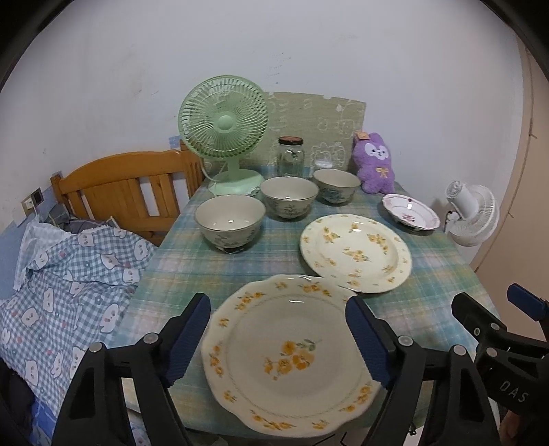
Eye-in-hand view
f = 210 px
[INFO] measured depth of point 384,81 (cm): 49.9
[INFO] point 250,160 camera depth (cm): 70.3
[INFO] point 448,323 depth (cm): 24.6
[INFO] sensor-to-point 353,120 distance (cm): 60.5
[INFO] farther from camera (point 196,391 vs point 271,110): point 271,110
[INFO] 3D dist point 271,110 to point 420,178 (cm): 65.7
